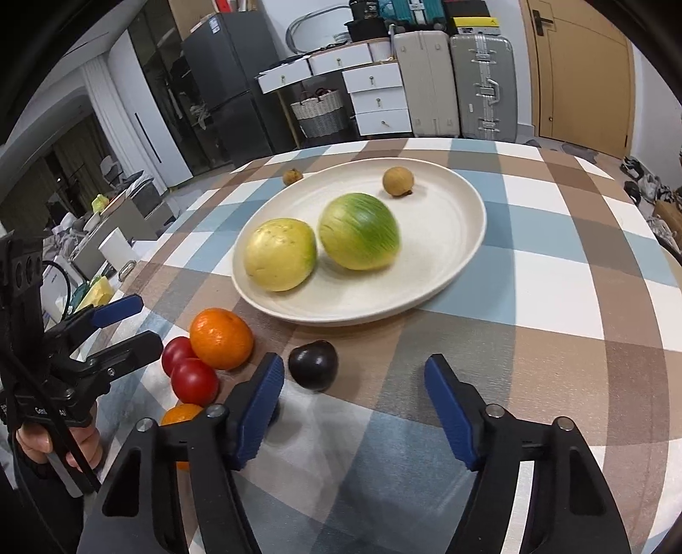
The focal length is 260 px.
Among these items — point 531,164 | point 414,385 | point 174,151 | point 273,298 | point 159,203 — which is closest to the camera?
point 414,385

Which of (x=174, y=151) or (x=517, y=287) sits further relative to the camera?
(x=174, y=151)

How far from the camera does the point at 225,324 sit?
0.14 m

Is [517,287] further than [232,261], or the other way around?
[232,261]

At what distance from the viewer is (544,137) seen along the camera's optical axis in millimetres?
1285

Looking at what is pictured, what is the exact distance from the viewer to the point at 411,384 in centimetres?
12.4

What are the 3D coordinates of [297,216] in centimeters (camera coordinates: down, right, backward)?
(-7.8, -5.6, -24.6)

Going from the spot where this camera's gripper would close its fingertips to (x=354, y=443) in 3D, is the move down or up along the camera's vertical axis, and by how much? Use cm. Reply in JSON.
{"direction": "down", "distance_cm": 3.5}

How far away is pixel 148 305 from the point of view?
235 millimetres

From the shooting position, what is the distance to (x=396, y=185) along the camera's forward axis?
21.3 cm

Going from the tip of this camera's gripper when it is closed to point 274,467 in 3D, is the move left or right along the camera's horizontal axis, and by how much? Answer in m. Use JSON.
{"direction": "left", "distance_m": 0.042}

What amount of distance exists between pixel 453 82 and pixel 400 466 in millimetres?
1606

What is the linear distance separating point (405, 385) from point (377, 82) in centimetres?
163.1

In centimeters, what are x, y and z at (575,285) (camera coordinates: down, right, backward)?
(-0.6, 14.9, -12.9)

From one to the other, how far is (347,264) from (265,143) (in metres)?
2.04

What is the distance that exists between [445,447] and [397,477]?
0.03 meters

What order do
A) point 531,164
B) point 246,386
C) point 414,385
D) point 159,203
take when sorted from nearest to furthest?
point 246,386
point 414,385
point 531,164
point 159,203

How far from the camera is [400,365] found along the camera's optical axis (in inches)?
5.21

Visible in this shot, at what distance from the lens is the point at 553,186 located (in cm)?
19.9

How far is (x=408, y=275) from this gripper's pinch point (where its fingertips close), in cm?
7.0

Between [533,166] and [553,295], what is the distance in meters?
0.20

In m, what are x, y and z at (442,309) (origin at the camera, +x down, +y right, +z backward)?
(0.008, 0.052, -0.147)

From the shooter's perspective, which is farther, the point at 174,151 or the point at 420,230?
the point at 174,151

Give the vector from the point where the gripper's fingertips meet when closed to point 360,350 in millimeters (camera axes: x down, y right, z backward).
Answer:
(-6, 3, -15)

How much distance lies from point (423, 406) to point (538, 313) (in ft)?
0.29

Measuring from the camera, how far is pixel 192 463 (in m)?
0.05

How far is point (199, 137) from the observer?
1.84 m
